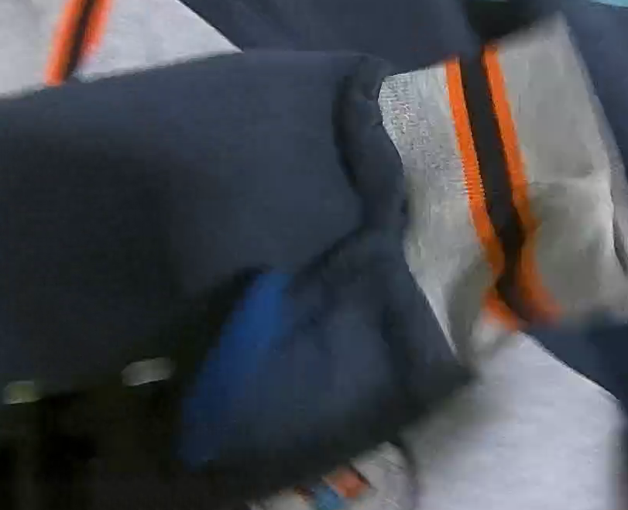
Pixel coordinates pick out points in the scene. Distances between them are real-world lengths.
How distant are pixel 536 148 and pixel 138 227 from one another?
0.11 meters

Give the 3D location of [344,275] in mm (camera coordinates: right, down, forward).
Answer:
(8, 5, 125)

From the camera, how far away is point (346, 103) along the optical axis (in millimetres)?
129

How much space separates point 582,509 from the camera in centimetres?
12.0

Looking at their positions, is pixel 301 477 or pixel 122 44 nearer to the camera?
pixel 301 477

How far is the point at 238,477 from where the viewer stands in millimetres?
104

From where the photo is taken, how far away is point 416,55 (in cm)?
14.8

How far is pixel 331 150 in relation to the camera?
0.423 ft

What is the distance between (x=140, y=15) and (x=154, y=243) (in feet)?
0.26

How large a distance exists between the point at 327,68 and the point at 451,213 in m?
0.05

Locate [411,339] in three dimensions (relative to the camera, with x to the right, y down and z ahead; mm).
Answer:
(25, 23, 123)

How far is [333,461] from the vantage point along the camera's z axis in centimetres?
11.5

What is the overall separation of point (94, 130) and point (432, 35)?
0.375 feet

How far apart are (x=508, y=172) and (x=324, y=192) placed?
50 millimetres

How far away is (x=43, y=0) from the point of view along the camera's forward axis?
0.14 m

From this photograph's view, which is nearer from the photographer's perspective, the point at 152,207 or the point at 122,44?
the point at 152,207

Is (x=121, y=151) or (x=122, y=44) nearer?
(x=121, y=151)

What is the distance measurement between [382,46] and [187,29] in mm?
67

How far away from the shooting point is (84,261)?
0.365ft

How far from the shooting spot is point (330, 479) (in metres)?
0.12

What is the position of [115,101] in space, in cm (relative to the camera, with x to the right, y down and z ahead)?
(-5.4, -3.6, 11.3)
